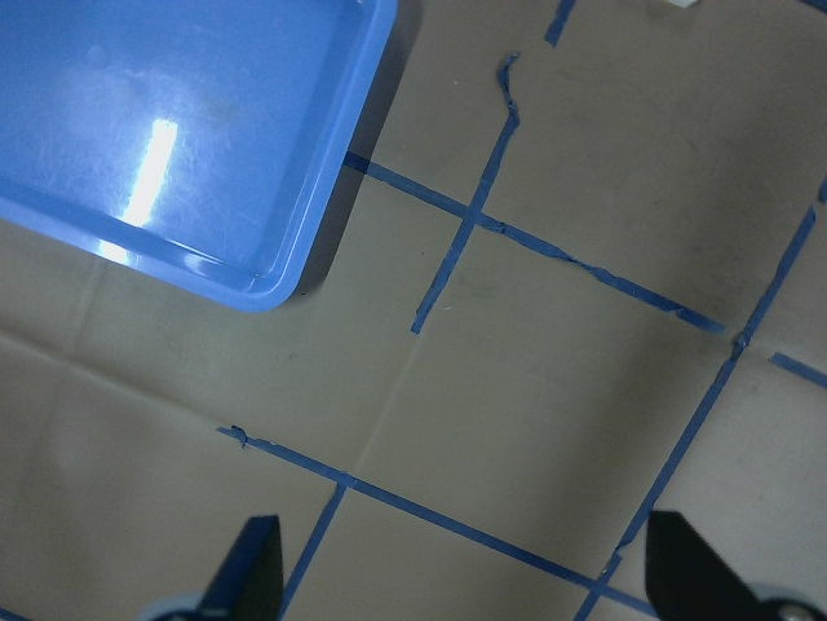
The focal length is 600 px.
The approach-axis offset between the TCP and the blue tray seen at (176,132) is 306 millimeters.
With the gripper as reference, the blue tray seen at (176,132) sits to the left.
